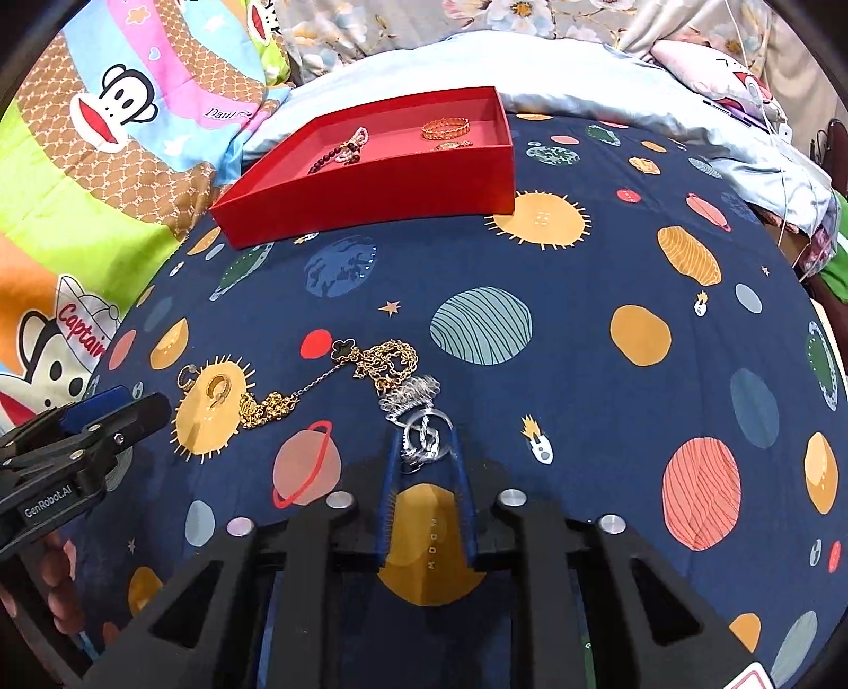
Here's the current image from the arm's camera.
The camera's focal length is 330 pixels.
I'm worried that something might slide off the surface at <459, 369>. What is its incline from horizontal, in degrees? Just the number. 0
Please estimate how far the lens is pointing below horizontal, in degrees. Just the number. 53
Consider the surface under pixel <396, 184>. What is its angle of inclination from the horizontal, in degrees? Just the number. 88
